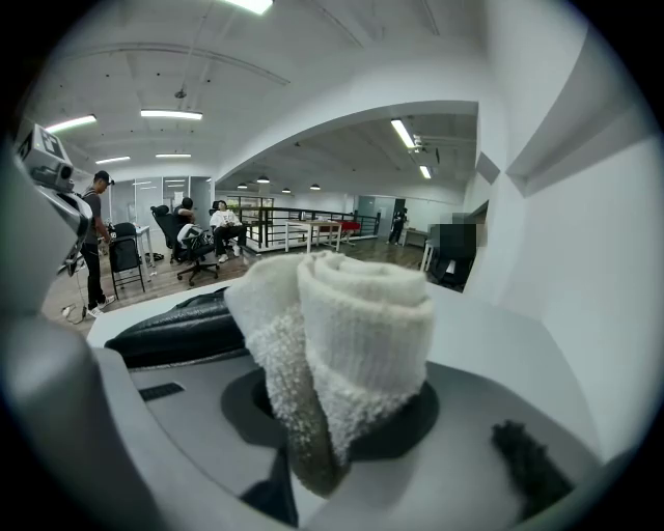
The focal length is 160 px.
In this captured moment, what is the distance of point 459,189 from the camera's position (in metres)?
4.540

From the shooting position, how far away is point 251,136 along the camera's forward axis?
2777 mm

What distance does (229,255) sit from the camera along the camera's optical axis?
297.3 cm

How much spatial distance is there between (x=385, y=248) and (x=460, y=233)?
3.677m

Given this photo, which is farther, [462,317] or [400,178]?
[400,178]

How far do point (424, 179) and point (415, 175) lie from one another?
39.7cm

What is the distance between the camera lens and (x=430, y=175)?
464.1 cm

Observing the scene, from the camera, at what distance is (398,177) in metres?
5.399

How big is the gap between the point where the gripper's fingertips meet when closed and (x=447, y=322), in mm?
380

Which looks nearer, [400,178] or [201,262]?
[201,262]

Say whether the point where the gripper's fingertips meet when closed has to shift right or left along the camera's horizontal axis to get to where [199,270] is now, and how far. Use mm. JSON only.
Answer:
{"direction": "left", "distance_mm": 2019}

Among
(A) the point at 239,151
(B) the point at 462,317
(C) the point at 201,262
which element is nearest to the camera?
(B) the point at 462,317

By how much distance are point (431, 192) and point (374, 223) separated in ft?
8.784

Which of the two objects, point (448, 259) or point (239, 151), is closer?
point (448, 259)

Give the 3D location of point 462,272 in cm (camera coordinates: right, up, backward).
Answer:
(156.5, -5.5, -159.7)

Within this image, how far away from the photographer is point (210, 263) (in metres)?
2.149

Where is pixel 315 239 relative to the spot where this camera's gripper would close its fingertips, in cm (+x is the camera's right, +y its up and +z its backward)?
(-52.9, 89.3, -439.0)

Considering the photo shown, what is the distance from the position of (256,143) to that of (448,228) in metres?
3.924

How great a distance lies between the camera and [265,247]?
3.444 m

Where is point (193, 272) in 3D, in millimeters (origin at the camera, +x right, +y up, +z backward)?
(-2012, -64, -1788)

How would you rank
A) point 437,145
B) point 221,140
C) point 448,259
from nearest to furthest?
point 448,259
point 437,145
point 221,140

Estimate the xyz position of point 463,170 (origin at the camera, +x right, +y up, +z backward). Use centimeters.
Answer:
(422.4, 318.8, -374.7)

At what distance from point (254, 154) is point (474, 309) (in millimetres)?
4153

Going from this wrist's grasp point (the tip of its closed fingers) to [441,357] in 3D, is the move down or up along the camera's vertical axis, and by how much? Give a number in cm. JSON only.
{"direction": "down", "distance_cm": 11.4}

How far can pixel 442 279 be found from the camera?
1.749 metres

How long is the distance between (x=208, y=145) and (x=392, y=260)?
767.0 centimetres

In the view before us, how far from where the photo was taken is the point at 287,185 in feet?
17.879
